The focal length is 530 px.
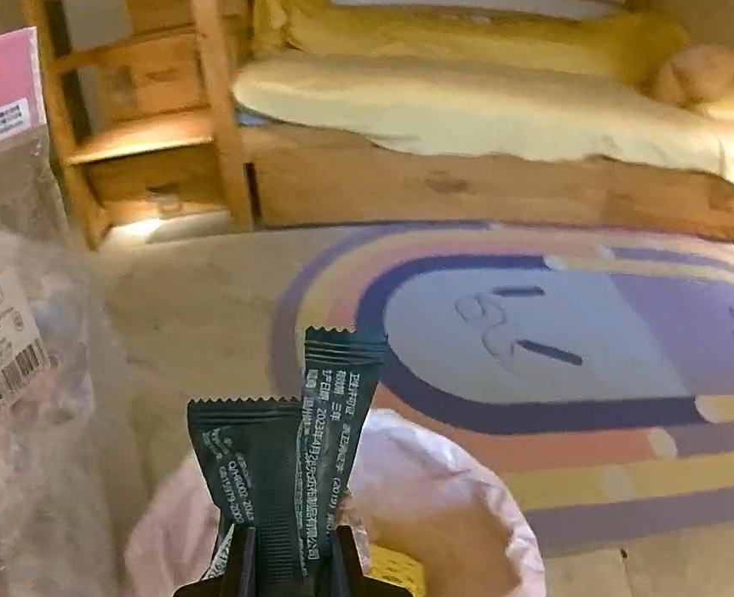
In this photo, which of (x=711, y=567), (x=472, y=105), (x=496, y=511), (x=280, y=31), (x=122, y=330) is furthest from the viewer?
(x=280, y=31)

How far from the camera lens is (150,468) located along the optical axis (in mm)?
691

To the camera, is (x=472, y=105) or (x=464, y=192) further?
(x=464, y=192)

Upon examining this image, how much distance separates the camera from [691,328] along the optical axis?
3.234 feet

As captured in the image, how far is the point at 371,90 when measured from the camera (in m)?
1.17

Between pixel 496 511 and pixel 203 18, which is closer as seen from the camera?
pixel 496 511

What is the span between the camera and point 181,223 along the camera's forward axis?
143.1 cm

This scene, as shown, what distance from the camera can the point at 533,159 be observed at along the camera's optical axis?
1248mm

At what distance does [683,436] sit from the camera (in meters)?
0.74

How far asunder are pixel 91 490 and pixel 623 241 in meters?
1.38

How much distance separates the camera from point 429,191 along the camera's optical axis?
1.30 metres

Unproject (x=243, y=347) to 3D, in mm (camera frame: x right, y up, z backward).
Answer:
(-222, -87, -931)

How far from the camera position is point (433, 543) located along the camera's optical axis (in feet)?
1.31

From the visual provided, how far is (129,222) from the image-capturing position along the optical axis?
1.45m

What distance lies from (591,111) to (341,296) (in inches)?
33.08

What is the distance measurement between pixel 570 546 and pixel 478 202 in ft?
3.01

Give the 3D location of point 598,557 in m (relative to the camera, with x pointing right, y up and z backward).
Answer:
(0.309, -0.307, -0.566)

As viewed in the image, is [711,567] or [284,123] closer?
[711,567]

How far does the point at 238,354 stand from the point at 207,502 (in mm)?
582

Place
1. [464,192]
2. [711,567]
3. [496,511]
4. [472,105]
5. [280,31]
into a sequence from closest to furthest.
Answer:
[496,511] → [711,567] → [472,105] → [464,192] → [280,31]

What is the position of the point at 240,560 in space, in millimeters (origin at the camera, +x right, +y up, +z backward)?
(-24, -51, -91)

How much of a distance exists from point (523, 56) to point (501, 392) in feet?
5.51

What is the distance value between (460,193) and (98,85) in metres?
1.13
